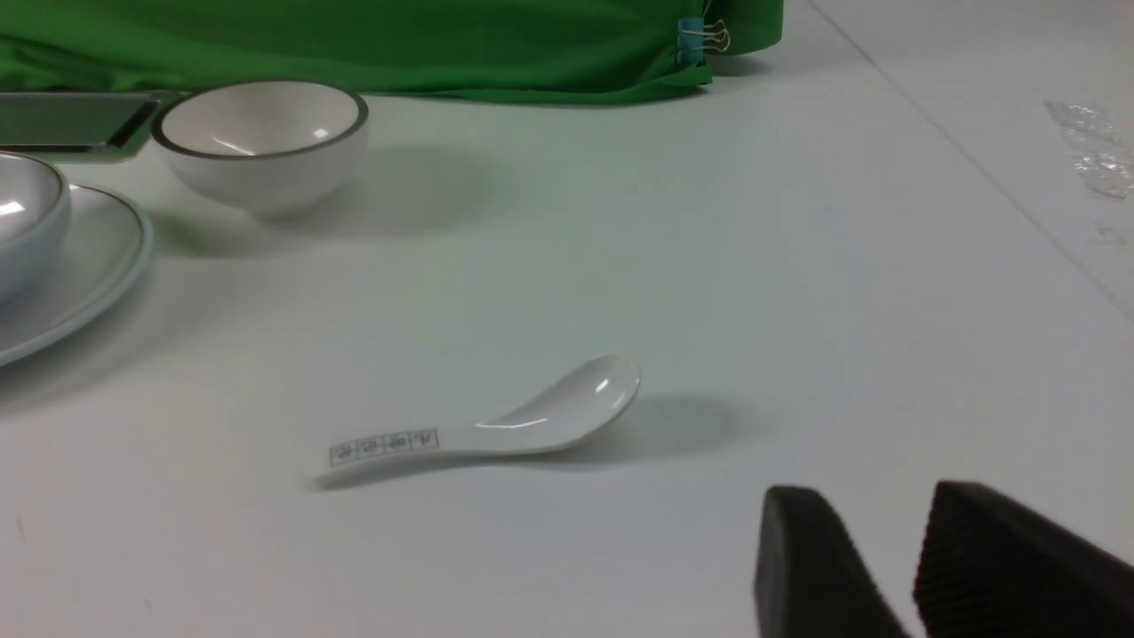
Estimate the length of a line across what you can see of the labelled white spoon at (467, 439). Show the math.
Real size: about 12.7 cm
Edges: (323, 486), (640, 383)
Size in the image = sqrt((640 - 323)^2 + (486 - 383)^2) = 333 px
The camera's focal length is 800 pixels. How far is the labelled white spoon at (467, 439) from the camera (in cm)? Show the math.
Distance = focal length * real size / size in the image = 800 * 12.7 / 333 = 30.5 cm
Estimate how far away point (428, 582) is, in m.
0.274
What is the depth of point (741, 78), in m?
0.683
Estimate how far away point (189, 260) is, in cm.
42.6
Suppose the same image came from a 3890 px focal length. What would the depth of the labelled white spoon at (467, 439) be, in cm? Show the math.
Distance = focal length * real size / size in the image = 3890 * 12.7 / 333 = 148.4 cm
